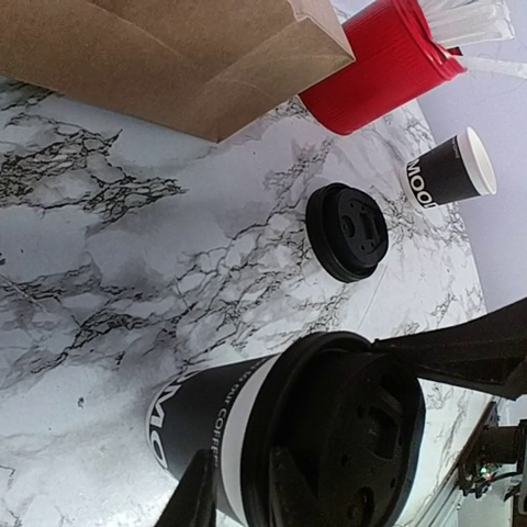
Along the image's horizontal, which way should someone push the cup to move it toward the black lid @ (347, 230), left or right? Left.
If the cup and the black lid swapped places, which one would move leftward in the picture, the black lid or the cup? The cup.
